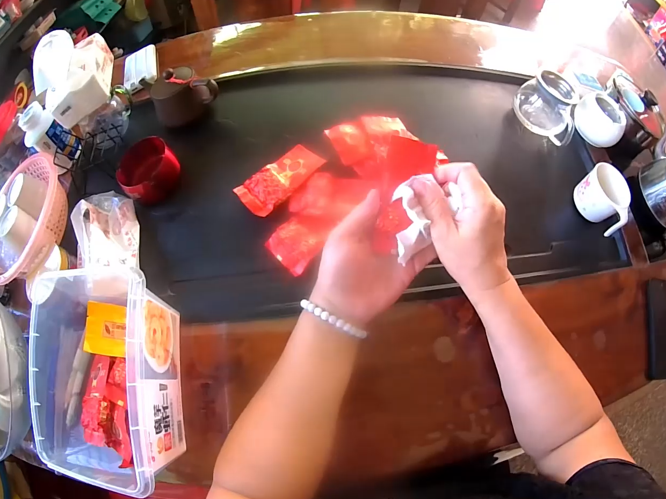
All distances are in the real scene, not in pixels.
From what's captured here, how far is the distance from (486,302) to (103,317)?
0.400m

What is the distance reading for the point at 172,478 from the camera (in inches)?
10.80

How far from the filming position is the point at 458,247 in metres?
0.284

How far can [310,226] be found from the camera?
0.376m

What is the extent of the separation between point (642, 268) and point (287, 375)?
536mm

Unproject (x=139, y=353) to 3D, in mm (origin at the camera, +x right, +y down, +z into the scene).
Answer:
(-160, 79, 226)

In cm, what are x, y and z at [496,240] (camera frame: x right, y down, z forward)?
(14.8, -1.0, 27.6)

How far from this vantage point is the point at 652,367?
0.294 meters

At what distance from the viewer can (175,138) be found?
462 mm

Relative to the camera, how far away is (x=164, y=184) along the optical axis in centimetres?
40.0

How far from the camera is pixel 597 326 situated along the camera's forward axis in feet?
1.055

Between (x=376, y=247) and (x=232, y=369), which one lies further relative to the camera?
(x=232, y=369)

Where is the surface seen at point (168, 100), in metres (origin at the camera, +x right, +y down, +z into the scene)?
(-0.247, -0.220, 0.411)

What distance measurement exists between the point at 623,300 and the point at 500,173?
10.39 inches

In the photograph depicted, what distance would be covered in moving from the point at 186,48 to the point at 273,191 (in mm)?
1825

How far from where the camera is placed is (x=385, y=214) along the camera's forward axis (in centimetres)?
30.1

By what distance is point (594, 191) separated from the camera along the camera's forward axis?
0.352 meters

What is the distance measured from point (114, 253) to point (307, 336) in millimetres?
256

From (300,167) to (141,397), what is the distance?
12.44 inches
